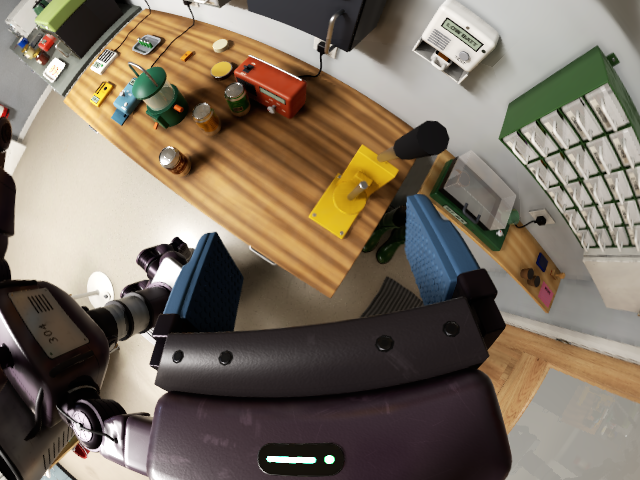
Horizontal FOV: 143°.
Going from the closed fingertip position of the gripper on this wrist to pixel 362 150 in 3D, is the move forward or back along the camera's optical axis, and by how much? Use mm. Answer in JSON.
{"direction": "forward", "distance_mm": 344}

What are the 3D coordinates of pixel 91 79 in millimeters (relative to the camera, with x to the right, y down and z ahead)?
(-1063, -747, 676)

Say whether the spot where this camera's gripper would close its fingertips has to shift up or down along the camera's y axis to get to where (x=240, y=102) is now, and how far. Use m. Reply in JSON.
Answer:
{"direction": "up", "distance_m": 0.405}

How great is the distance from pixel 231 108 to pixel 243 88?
0.267 feet

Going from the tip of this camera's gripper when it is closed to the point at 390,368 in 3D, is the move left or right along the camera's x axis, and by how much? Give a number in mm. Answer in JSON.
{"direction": "right", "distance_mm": 19}

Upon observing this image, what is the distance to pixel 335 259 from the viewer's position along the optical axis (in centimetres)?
75.5

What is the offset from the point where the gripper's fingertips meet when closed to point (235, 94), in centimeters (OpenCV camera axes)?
(-23.9, -41.8, 49.3)

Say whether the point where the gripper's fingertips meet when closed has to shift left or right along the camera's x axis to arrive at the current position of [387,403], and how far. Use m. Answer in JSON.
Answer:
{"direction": "right", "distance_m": 0.017}

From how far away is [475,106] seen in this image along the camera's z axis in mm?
536

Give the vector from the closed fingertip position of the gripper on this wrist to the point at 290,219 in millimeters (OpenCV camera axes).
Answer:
(-84, -61, 615)

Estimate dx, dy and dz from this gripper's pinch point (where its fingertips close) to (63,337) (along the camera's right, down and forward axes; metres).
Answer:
(-0.535, 0.204, 0.182)

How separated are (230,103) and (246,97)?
0.05 metres

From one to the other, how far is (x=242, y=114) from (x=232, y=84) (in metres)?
0.11

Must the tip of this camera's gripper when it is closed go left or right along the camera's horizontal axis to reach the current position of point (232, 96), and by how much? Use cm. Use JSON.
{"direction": "left", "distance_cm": 24.8}

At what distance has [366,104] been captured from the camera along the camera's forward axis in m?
0.78

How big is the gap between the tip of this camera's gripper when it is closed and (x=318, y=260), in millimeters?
621

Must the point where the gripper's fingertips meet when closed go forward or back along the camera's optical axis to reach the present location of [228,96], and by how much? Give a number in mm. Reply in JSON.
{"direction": "forward", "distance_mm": 489}

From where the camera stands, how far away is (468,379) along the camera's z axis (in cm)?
4.6

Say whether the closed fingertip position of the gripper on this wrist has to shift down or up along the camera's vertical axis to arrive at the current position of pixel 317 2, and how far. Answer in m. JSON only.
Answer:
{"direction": "up", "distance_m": 0.478}

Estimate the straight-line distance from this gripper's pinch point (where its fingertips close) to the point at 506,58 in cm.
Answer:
60.2
